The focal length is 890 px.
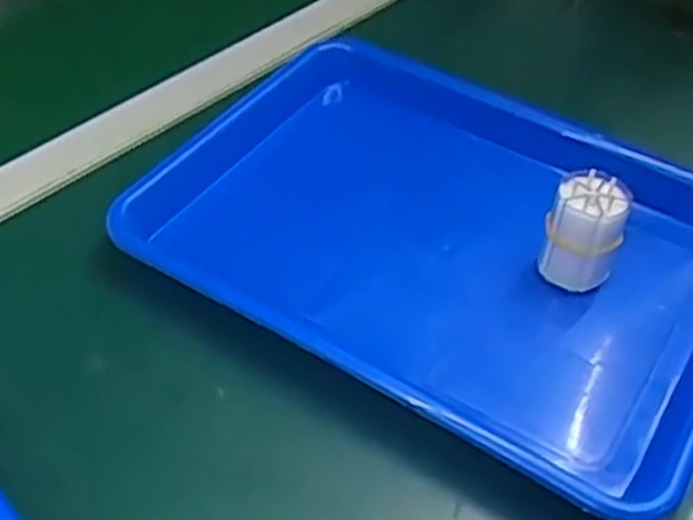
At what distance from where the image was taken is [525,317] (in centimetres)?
49.5

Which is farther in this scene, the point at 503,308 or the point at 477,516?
the point at 503,308

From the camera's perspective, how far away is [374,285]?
52.7 cm

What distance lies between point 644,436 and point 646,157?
0.20 metres

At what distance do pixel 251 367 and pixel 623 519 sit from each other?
193 mm

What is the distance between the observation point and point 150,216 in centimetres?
52.1

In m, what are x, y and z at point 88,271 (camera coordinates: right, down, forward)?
(-0.153, 0.007, 0.522)

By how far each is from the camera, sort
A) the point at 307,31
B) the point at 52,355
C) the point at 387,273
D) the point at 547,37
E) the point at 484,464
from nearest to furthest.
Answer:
the point at 484,464
the point at 52,355
the point at 387,273
the point at 547,37
the point at 307,31

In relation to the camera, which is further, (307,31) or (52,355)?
(307,31)

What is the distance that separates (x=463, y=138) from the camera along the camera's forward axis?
1.950 ft

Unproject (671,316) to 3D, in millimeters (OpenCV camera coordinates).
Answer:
(188, 33, 519)

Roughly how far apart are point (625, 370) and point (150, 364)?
0.824 ft

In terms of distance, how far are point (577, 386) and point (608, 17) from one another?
379 mm

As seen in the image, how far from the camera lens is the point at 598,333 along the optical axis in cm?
48.9

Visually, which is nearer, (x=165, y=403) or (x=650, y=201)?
(x=165, y=403)

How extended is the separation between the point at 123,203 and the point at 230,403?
0.13 meters

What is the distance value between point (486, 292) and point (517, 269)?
2.5 centimetres

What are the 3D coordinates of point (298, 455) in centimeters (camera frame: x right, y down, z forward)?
(-2.3, 9.6, 43.5)

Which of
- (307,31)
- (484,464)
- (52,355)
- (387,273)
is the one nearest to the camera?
(484,464)

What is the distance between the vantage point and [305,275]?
1.752 ft

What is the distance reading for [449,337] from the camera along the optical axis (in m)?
0.51

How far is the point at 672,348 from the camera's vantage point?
0.49 meters

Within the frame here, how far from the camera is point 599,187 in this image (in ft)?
1.60
